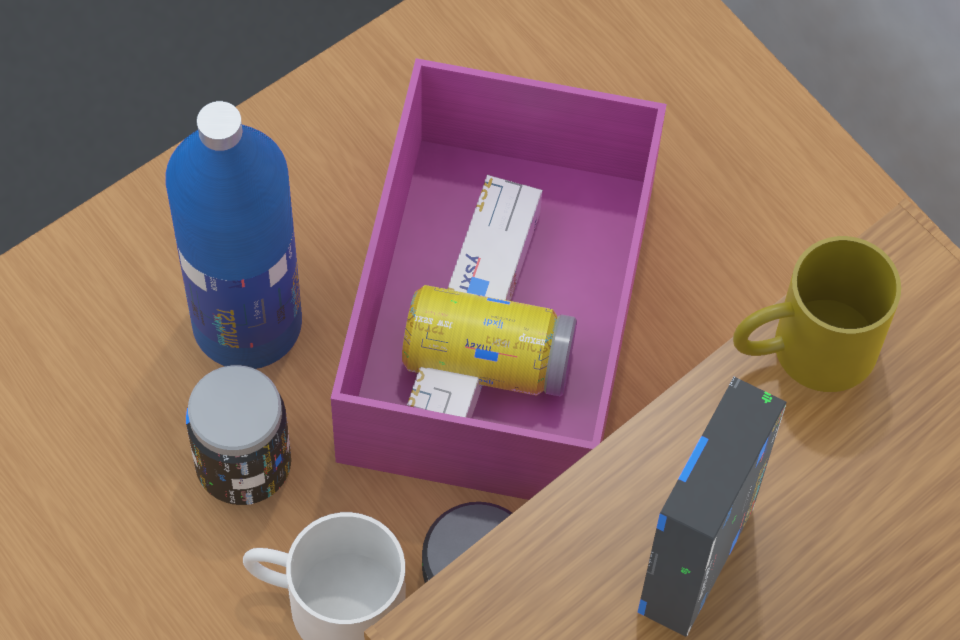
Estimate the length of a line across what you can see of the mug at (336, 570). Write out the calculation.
True size: about 9.1 cm
Edges: (291, 607), (388, 529)
Apparent size = sqrt((388 - 291)^2 + (607 - 529)^2) = 124 px
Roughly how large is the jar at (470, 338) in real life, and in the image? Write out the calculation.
True size: about 12.7 cm
Edges: (406, 326), (570, 357)
Apparent size = sqrt((570 - 406)^2 + (357 - 326)^2) = 167 px
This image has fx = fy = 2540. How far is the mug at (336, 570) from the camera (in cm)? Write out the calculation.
Depth = focal length * true size / apparent size = 2540 * 9.1 / 124 = 186.4 cm
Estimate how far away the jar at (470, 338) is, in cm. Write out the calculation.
Depth = focal length * true size / apparent size = 2540 * 12.7 / 167 = 193.2 cm
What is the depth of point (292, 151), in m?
2.09
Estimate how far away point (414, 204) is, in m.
2.07
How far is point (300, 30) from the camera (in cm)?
297.6
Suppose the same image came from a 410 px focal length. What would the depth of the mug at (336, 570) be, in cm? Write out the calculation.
Depth = focal length * true size / apparent size = 410 * 9.1 / 124 = 30.1 cm
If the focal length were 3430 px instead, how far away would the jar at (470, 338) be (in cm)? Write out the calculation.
Depth = focal length * true size / apparent size = 3430 * 12.7 / 167 = 260.8 cm
